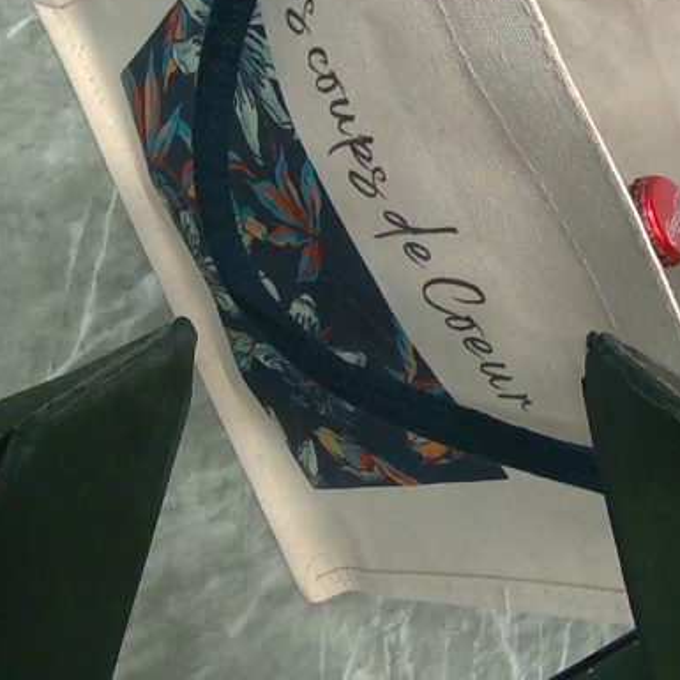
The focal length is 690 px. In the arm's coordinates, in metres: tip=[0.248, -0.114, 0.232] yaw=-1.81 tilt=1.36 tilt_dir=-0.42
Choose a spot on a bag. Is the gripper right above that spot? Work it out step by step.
Bag: at (378, 87)
Going straight down, the gripper lands at: (78, 446)
Error right in the image ≈ 0.006 m
Error up in the image ≈ 0.080 m
Image right, in the arm's axes = (cos(yaw), sin(yaw)) = (cos(-1.81), sin(-1.81)) = (-0.237, -0.972)
Image up, in the arm's axes = (-sin(yaw), cos(yaw)) = (0.972, -0.237)
Move = error right · image right + error up · image up = 0.006 · (-0.237, -0.972) + 0.080 · (0.972, -0.237) = (0.076, -0.025) m
Goal = tip + move = (0.248, -0.114) + (0.076, -0.025) = (0.324, -0.139) m
Length of the move = √(0.076² + (-0.025)²) = 0.080 m
Lined up (within 0.02 m)? 0.080 ≥ 0.02, so no
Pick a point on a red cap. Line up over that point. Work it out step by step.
Red cap: at (661, 204)
Going straight down, the gripper lands at: (78, 446)
Error right in the image ≈ 0.080 m
Error up in the image ≈ 0.052 m
Image right, in the arm's axes = (cos(yaw), sin(yaw)) = (cos(-1.81), sin(-1.81)) = (-0.237, -0.972)
Image up, in the arm's axes = (-sin(yaw), cos(yaw)) = (0.972, -0.237)
Move = error right · image right + error up · image up = 0.080 · (-0.237, -0.972) + 0.052 · (0.972, -0.237) = (0.032, -0.090) m
Goal = tip + move = (0.248, -0.114) + (0.032, -0.090) = (0.280, -0.204) m
Length of the move = √(0.032² + (-0.090)²) = 0.096 m
Already lined up (within 0.02 m)? 0.096 ≥ 0.02, so no
